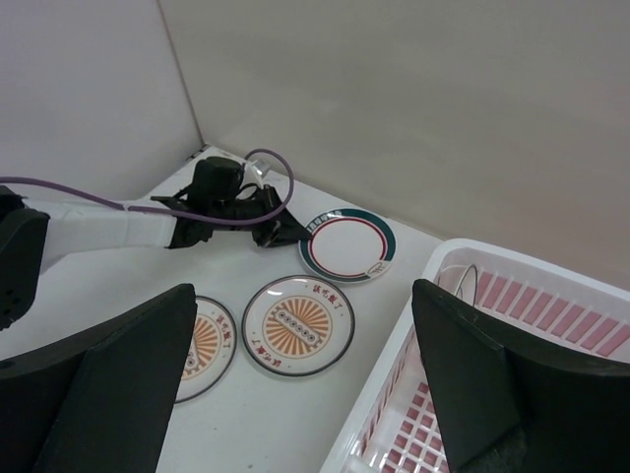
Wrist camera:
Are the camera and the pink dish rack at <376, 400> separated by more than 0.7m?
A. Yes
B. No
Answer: B. No
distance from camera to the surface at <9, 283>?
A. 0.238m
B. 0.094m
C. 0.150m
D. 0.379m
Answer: D. 0.379m
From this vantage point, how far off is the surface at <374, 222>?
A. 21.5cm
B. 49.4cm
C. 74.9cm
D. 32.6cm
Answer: C. 74.9cm
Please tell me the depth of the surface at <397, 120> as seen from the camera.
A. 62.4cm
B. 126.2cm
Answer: A. 62.4cm
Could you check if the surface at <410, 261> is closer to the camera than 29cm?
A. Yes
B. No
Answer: B. No
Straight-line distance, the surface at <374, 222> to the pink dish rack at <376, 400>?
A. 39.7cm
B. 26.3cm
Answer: A. 39.7cm
